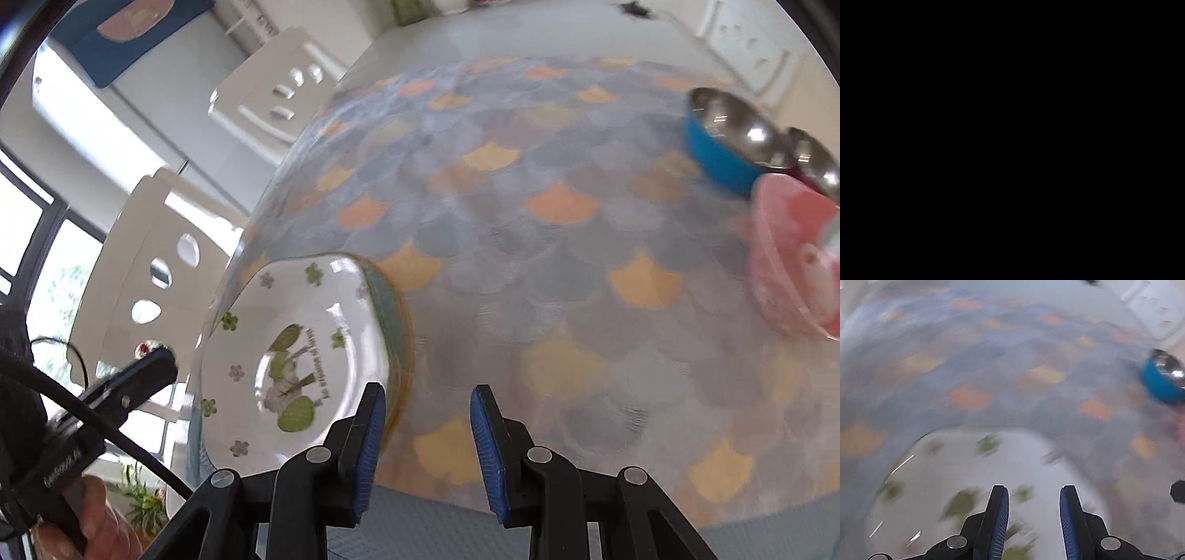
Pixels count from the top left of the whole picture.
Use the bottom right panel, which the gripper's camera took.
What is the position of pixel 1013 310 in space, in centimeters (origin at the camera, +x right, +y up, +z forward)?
(-0.1, 22.9, 51.3)

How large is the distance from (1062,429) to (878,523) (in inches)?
9.64

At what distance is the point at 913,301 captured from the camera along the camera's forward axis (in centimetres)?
44.4

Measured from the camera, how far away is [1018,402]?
13.44 inches

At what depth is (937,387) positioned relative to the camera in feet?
1.049

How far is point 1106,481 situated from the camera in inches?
11.73

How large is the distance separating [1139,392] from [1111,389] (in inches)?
2.77

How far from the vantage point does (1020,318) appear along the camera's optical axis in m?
0.496

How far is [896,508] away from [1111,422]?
31.1cm

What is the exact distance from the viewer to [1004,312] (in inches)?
19.58

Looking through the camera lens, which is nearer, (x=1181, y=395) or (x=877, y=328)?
(x=877, y=328)

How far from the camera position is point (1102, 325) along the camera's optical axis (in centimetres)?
60.7

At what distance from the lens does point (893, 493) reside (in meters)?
0.181

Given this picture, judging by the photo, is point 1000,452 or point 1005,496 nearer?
point 1005,496

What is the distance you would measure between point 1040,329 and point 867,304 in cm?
34.5

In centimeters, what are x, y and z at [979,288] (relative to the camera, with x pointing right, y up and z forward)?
(-8.1, 30.4, 54.8)

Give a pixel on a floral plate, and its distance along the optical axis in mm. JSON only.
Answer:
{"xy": [989, 465], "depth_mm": 233}

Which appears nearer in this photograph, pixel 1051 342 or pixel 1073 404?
pixel 1073 404
